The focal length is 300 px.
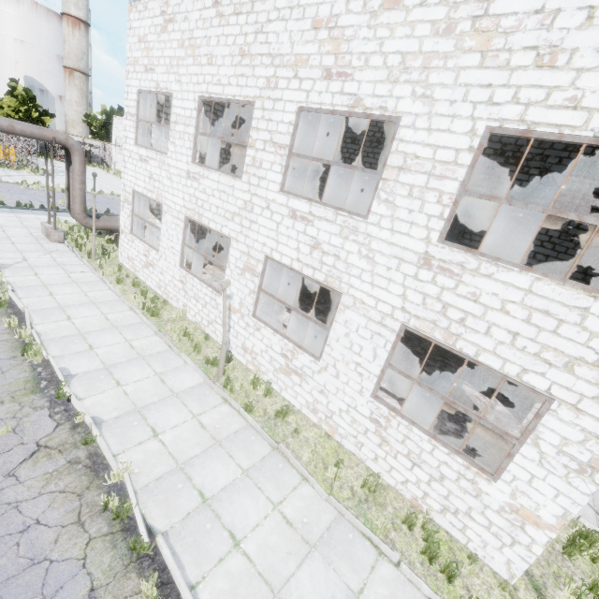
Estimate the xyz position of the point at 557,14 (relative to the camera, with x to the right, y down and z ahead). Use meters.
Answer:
(3.91, -4.33, 4.55)

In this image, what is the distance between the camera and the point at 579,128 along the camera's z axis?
15.0 ft

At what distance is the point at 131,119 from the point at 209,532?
1528 centimetres

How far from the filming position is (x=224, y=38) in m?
8.92

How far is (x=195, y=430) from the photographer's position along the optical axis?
7.39 metres

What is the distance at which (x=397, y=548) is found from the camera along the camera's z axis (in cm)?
606

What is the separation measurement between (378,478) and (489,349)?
158 inches

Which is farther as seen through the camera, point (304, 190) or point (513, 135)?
point (304, 190)

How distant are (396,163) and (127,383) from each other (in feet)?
28.6

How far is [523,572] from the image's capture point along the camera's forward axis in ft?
19.1

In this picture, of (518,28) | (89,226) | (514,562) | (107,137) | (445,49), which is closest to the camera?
(518,28)

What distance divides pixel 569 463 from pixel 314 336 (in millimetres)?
8650

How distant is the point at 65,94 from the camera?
7794 centimetres

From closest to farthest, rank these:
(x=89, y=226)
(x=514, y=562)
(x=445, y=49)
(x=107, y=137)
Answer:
(x=445, y=49) → (x=514, y=562) → (x=89, y=226) → (x=107, y=137)

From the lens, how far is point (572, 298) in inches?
192

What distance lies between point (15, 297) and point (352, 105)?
483 inches

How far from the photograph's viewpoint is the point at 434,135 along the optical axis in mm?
5789

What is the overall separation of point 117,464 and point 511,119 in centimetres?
981

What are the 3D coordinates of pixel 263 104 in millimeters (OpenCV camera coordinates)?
(-1001, -5421, 8320)

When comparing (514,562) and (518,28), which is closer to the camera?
(518,28)

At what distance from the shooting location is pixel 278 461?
7.20m

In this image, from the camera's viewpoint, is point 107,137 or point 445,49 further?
point 107,137

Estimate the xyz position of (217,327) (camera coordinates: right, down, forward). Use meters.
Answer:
(-3.02, 1.02, 11.05)
